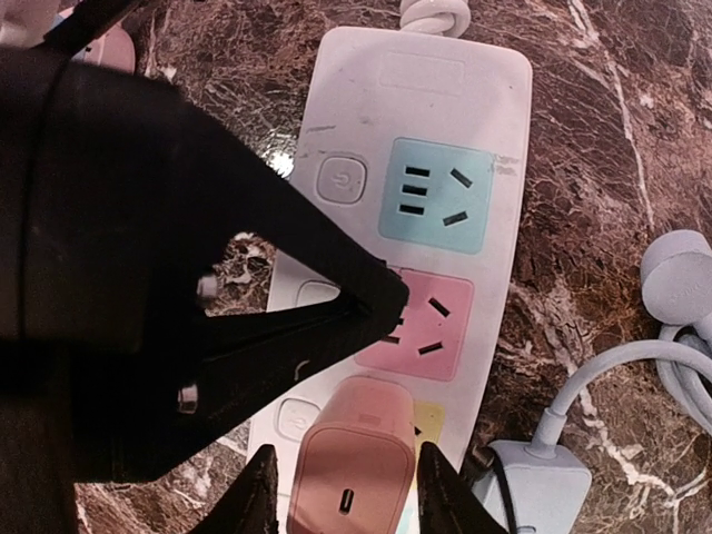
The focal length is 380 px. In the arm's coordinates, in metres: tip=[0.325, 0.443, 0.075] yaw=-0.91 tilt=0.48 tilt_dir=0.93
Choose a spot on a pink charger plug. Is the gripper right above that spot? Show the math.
Pink charger plug: at (354, 473)
Going straight down, the gripper lands at: (347, 461)
Gap right in the picture ≈ 0.004 m
Gap up in the picture ≈ 0.004 m
Picture right, in the arm's axes = (cos(yaw), sin(yaw)) = (cos(-0.91), sin(-0.91)) = (0.614, -0.790)
Picture up, in the arm's axes = (-sin(yaw), cos(yaw)) = (0.790, 0.614)
Move = gap right * picture right + gap up * picture up = 0.004 * (0.614, -0.790) + 0.004 * (0.790, 0.614) = (0.006, -0.001) m
Target = tip + move = (0.325, 0.443) + (0.006, -0.001) = (0.331, 0.442) m
Distance to move = sqrt(0.006^2 + (-0.001)^2) = 0.006 m
Lined up (within 0.02 m)? 0.006 < 0.02, so yes
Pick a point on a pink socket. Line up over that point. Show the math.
Pink socket: at (428, 323)
Going straight down, the gripper lands at: (347, 461)
Gap right in the picture ≈ 0.023 m
Gap up in the picture ≈ 0.034 m
Picture right, in the arm's axes = (cos(yaw), sin(yaw)) = (cos(-0.91), sin(-0.91)) = (0.614, -0.790)
Picture up, in the arm's axes = (-sin(yaw), cos(yaw)) = (0.790, 0.614)
Move = gap right * picture right + gap up * picture up = 0.023 * (0.614, -0.790) + 0.034 * (0.790, 0.614) = (0.041, 0.003) m
Target = tip + move = (0.325, 0.443) + (0.041, 0.003) = (0.366, 0.446) m
Distance to move = sqrt(0.041^2 + 0.003^2) = 0.041 m
Lined up to begin with (within 0.02 m)? 0.041 >= 0.02, so no
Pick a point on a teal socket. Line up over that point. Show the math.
Teal socket: at (436, 194)
Going straight down, the gripper lands at: (347, 461)
Gap right in the picture ≈ 0.026 m
Gap up in the picture ≈ 0.075 m
Picture right, in the arm's axes = (cos(yaw), sin(yaw)) = (cos(-0.91), sin(-0.91)) = (0.614, -0.790)
Picture up, in the arm's axes = (-sin(yaw), cos(yaw)) = (0.790, 0.614)
Move = gap right * picture right + gap up * picture up = 0.026 * (0.614, -0.790) + 0.075 * (0.790, 0.614) = (0.075, 0.026) m
Target = tip + move = (0.325, 0.443) + (0.075, 0.026) = (0.400, 0.469) m
Distance to move = sqrt(0.075^2 + 0.026^2) = 0.079 m
Lined up to begin with (within 0.02 m)? 0.079 >= 0.02, so no
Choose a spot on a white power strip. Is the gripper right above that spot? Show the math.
White power strip: at (445, 100)
Going straight down, the gripper lands at: (347, 461)
Gap right in the picture ≈ 0.031 m
Gap up in the picture ≈ 0.108 m
Picture right, in the arm's axes = (cos(yaw), sin(yaw)) = (cos(-0.91), sin(-0.91)) = (0.614, -0.790)
Picture up, in the arm's axes = (-sin(yaw), cos(yaw)) = (0.790, 0.614)
Move = gap right * picture right + gap up * picture up = 0.031 * (0.614, -0.790) + 0.108 * (0.790, 0.614) = (0.104, 0.042) m
Target = tip + move = (0.325, 0.443) + (0.104, 0.042) = (0.429, 0.485) m
Distance to move = sqrt(0.104^2 + 0.042^2) = 0.112 m
Lined up (within 0.02 m)? 0.112 >= 0.02, so no
